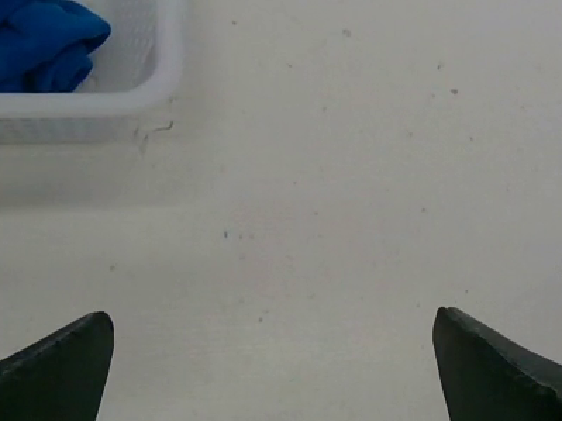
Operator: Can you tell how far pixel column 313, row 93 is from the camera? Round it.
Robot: Roughly 0.44 metres from the viewpoint.
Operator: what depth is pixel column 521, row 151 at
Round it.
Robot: That's 0.48 metres.
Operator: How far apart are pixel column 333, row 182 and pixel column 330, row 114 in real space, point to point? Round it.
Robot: 0.06 metres or so.
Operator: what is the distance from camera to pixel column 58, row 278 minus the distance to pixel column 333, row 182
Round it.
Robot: Something like -0.07 metres.
